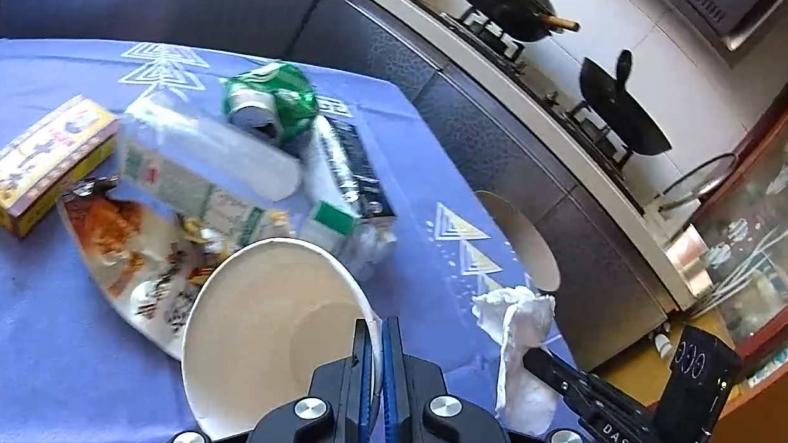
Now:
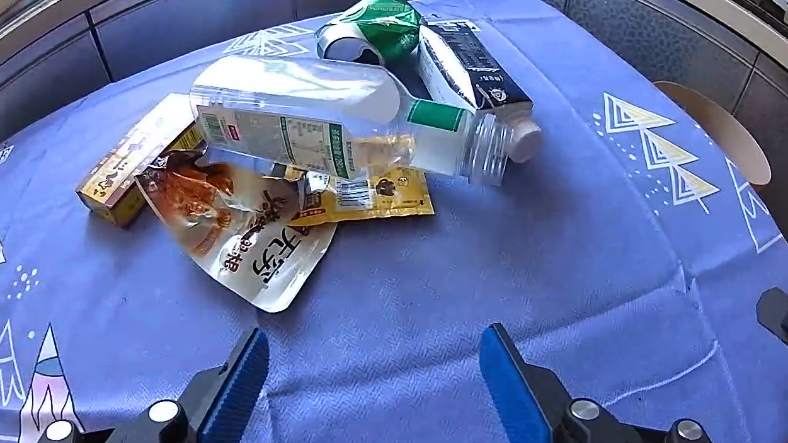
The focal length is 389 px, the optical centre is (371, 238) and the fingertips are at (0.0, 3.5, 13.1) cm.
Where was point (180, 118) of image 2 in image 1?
[91, 131]
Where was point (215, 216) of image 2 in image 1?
[128, 258]
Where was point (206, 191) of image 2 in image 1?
[121, 230]
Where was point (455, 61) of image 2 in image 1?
[344, 163]
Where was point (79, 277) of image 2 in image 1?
out of view
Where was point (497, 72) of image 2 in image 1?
[375, 184]
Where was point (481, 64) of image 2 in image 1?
[364, 173]
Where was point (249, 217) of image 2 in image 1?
[160, 267]
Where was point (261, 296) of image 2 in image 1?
[173, 345]
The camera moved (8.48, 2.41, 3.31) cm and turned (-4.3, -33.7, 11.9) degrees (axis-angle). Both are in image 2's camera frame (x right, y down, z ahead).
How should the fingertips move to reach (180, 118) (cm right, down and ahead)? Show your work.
Match in image 1: (91, 131)
Lens distortion: too large to triangulate
Depth by eye ~ 26.6 cm
Right of the camera ~ -14.9 cm
Down from the camera ~ -9.3 cm
From the fingertips = (right, down, depth) - fingertips = (-14.9, -9.3, 26.6) - (0.0, 3.5, 13.1) = (-14.9, -12.8, 13.5) cm
Between the fingers? no
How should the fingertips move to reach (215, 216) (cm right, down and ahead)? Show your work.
Match in image 1: (128, 258)
Lens distortion: too large to triangulate
Depth by eye ~ 21.7 cm
Right of the camera ~ -9.2 cm
Down from the camera ~ -1.3 cm
From the fingertips = (right, down, depth) - fingertips = (-9.2, -1.3, 21.7) - (0.0, 3.5, 13.1) = (-9.2, -4.8, 8.6) cm
Between the fingers? no
